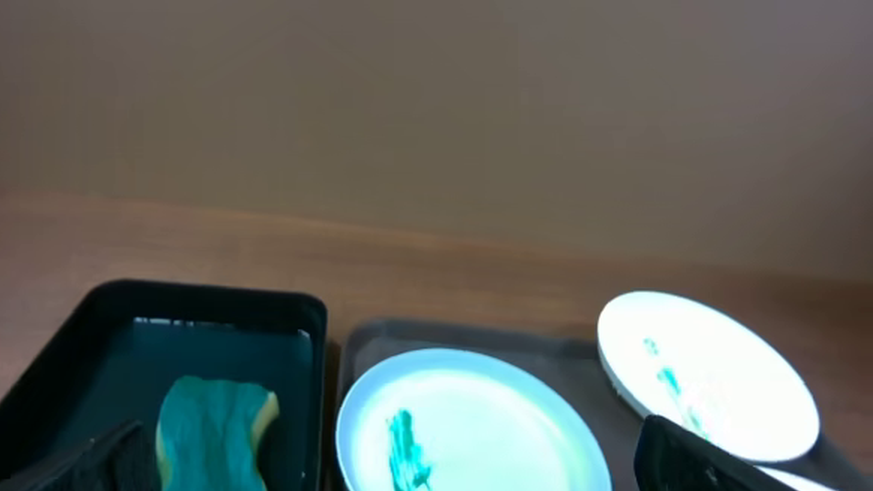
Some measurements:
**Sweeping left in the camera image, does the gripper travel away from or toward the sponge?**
Toward

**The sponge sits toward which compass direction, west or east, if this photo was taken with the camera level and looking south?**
East

